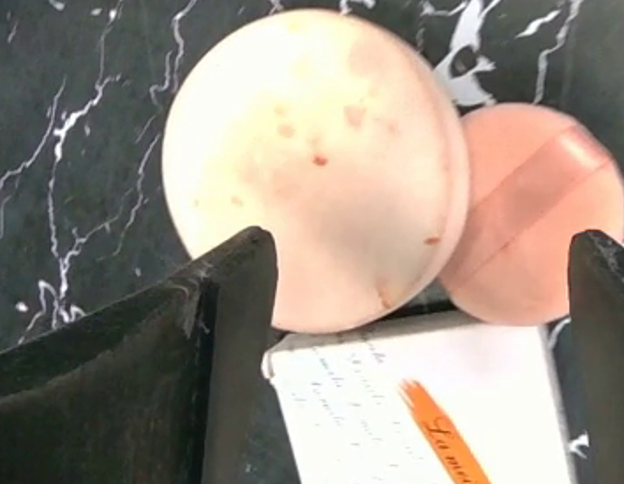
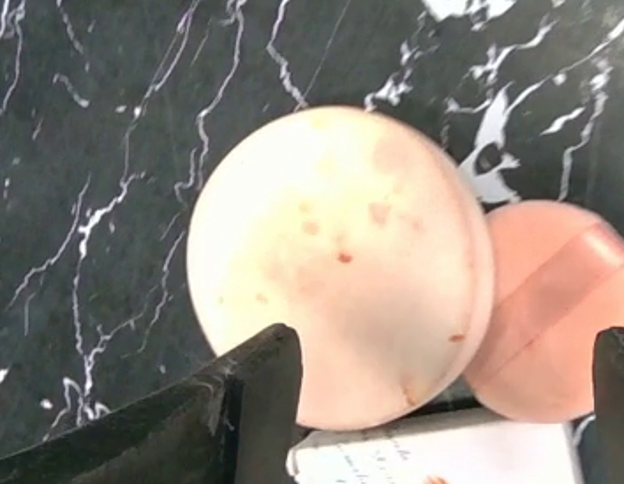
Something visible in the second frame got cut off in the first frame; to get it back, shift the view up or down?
Up.
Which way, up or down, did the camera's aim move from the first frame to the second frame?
Up.
